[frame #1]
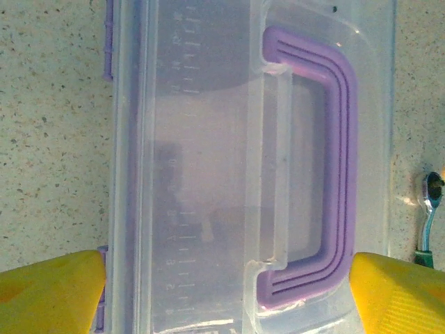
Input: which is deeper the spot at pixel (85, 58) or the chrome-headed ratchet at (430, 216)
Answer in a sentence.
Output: The chrome-headed ratchet at (430, 216) is farther.
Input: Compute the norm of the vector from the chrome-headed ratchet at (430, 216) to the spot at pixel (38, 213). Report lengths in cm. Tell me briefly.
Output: Best guess: 39.2 cm.
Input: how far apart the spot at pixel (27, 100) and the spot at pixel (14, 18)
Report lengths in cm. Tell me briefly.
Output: Roughly 6.2 cm.
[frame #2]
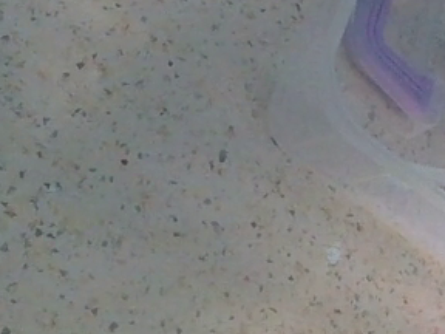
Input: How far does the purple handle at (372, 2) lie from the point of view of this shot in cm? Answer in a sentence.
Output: I'd say 29.2 cm.
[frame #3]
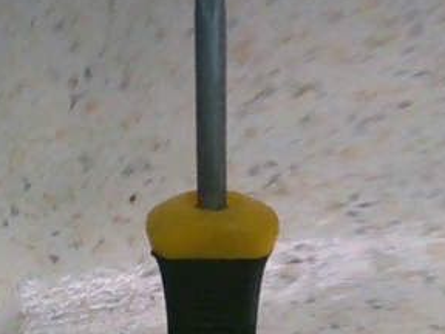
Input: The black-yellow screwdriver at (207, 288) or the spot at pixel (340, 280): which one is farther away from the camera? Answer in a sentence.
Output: The spot at pixel (340, 280) lies farther out.
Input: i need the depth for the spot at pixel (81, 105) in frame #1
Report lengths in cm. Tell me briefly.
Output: 21.4 cm or so.
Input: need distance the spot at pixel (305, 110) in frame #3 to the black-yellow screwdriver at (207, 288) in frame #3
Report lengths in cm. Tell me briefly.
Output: Approximately 7.9 cm.
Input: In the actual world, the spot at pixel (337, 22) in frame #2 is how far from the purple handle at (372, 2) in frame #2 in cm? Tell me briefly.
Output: Best guess: 8.5 cm.
